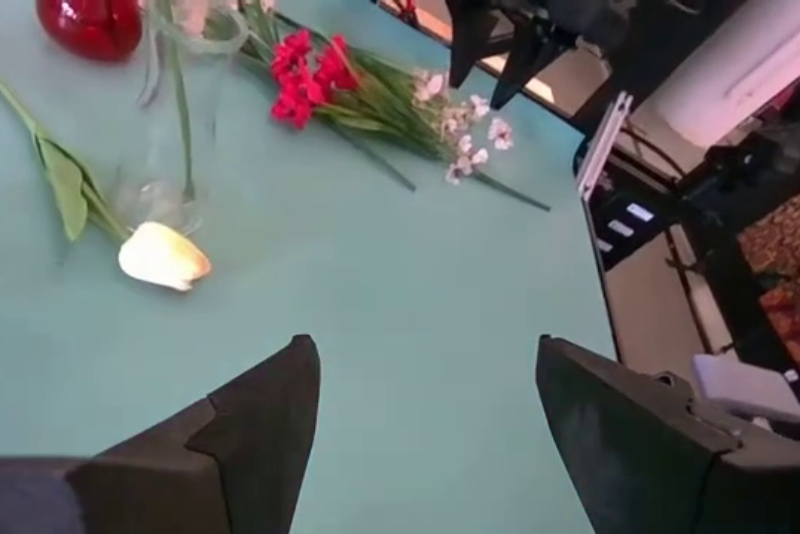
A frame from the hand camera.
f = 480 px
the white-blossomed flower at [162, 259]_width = 1.7 in
